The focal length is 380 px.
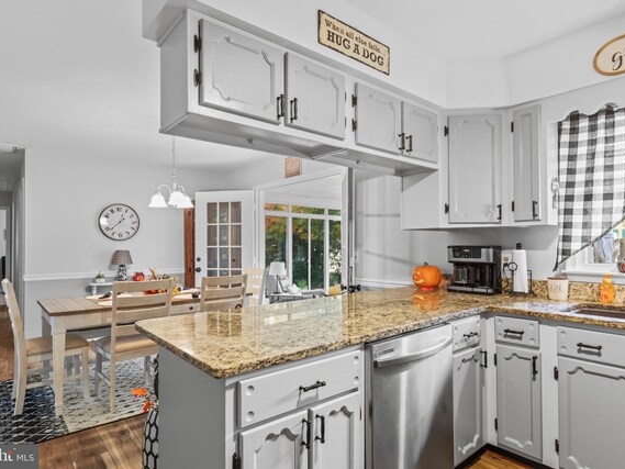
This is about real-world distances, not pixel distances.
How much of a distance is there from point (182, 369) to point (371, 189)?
8.22ft

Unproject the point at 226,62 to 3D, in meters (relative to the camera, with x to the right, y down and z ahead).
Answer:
(-0.37, -0.75, 1.66)

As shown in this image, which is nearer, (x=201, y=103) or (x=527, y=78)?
(x=201, y=103)

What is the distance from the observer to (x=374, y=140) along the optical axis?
7.51ft

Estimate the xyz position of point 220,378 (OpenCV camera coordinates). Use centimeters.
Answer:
(-27, 43, 114)

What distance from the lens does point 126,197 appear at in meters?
5.91

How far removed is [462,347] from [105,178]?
18.0 ft

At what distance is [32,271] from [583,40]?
626 cm

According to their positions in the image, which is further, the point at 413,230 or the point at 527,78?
the point at 413,230

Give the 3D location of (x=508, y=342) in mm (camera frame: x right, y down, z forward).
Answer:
(1121, 617, 2194)

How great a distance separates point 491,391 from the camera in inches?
88.1

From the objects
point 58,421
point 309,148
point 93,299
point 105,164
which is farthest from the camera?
point 105,164

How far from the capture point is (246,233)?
5907 millimetres

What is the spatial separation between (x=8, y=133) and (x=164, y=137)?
171cm

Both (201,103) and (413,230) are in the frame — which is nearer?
(201,103)

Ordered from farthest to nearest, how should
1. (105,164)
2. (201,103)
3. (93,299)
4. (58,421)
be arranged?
(105,164)
(93,299)
(58,421)
(201,103)

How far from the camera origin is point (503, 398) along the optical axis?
7.24ft

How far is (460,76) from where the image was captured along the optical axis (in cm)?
271

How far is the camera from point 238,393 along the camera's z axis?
1175mm

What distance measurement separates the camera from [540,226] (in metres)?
2.65

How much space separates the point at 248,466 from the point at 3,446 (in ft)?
6.98

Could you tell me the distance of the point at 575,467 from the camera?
1.94m

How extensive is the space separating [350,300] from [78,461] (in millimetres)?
1881
